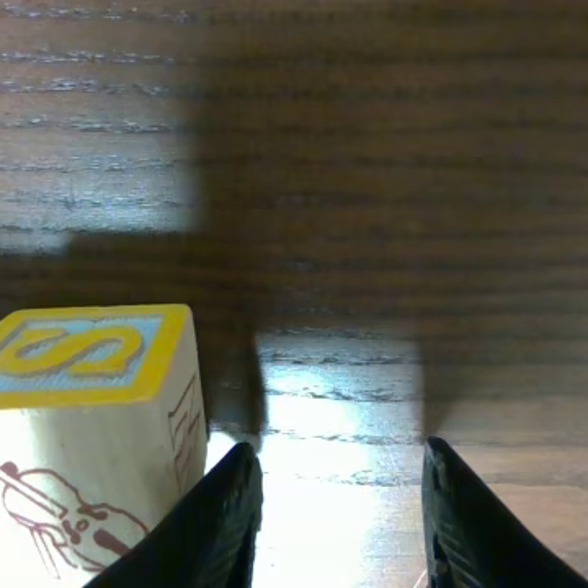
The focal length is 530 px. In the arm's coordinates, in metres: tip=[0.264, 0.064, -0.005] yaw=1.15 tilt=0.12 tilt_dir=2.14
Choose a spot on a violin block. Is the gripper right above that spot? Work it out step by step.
Violin block: at (59, 422)
Where the gripper would land: (324, 455)
Error right in the picture ≈ -0.035 m
Error up in the picture ≈ 0.026 m
Picture right, in the arm's axes = (cos(yaw), sin(yaw)) = (cos(1.15), sin(1.15)) = (0.408, 0.913)
Picture up, in the arm's axes = (-sin(yaw), cos(yaw)) = (-0.913, 0.408)
Move = error right * picture right + error up * picture up = -0.035 * (0.408, 0.913) + 0.026 * (-0.913, 0.408) = (-0.038, -0.021) m
New position = tip + move = (0.264, 0.064) + (-0.038, -0.021) = (0.226, 0.043) m
Length of the move = sqrt((-0.038)^2 + (-0.021)^2) = 0.043 m
Lined up (within 0.02 m)? 0.043 >= 0.02, so no
